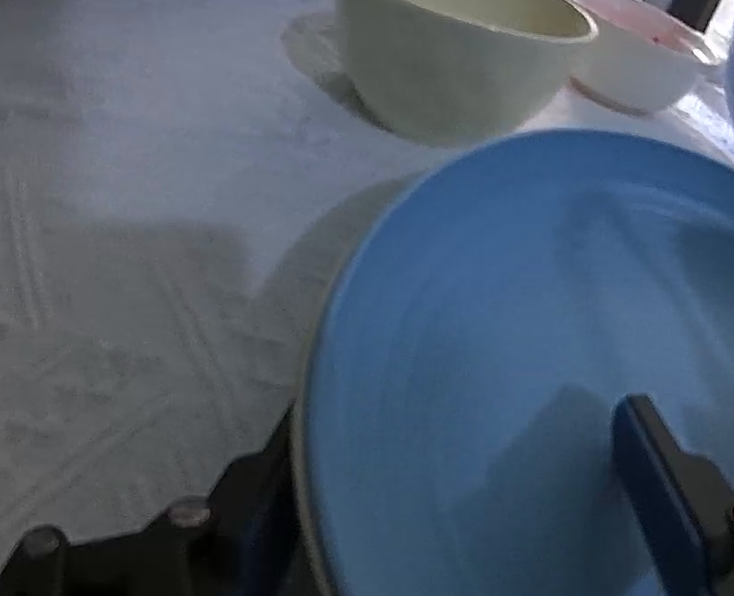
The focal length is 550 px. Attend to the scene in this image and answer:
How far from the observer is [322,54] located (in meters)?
0.267

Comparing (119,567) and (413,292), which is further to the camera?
(413,292)

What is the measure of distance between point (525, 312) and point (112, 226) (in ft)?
0.430

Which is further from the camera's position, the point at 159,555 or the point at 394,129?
the point at 394,129

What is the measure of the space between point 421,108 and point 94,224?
13.2cm

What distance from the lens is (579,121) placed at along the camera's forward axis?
278 millimetres

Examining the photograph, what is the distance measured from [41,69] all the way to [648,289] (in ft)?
0.915

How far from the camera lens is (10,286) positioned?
142 mm

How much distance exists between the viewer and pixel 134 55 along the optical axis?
0.237 meters

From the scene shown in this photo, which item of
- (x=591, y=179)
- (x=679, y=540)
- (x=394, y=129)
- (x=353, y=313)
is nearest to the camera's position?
(x=679, y=540)

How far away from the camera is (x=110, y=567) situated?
72mm

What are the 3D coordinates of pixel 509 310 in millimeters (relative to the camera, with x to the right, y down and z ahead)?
(36, 3, 135)

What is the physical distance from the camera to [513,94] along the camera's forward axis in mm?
200

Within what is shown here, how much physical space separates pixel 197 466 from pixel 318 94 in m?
0.177

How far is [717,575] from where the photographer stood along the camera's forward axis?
0.191 feet

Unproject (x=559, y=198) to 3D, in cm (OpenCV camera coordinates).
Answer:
(5.7, -3.0, 15.4)

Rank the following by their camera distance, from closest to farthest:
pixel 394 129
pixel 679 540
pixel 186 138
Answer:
1. pixel 679 540
2. pixel 186 138
3. pixel 394 129

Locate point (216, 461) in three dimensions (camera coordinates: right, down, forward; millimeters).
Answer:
(-37, 39, 125)

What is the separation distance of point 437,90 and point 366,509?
16.1 centimetres

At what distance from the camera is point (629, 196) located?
0.526 ft

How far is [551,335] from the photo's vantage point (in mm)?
136

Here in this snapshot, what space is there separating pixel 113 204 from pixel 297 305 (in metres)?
0.075

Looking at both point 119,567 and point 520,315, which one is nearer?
point 119,567
